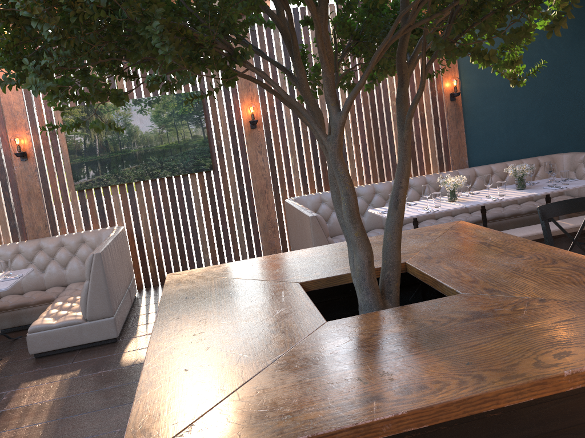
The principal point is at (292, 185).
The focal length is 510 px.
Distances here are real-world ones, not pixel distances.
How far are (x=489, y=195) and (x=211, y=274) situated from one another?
390 centimetres

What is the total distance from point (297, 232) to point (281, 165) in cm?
124

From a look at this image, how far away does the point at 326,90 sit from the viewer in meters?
1.84

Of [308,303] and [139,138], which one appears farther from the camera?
[139,138]

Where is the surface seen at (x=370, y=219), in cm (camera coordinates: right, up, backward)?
(100, -45, -646)

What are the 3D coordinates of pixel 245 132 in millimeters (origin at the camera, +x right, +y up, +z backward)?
(-598, 665, -6411)

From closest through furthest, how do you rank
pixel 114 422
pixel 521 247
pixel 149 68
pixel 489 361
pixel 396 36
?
pixel 489 361
pixel 396 36
pixel 521 247
pixel 149 68
pixel 114 422

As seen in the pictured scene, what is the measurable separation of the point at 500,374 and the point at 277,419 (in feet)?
1.86

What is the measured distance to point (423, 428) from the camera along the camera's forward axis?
1320mm

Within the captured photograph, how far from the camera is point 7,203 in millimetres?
5980

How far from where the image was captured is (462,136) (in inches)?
273

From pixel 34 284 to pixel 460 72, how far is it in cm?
600

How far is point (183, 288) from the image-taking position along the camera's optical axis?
8.08 ft

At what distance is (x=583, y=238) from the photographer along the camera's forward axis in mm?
5829

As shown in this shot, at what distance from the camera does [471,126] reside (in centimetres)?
701

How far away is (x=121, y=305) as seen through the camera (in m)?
4.98

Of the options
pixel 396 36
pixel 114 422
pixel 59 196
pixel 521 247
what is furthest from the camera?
pixel 59 196

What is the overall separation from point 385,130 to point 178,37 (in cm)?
524

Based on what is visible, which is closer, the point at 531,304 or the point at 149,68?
the point at 531,304

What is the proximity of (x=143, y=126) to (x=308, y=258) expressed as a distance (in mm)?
4076

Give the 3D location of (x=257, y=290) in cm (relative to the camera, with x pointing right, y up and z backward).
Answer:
(-15, -47, -226)

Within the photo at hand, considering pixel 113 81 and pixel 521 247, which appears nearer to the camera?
pixel 521 247

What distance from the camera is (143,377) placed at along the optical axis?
1540 mm
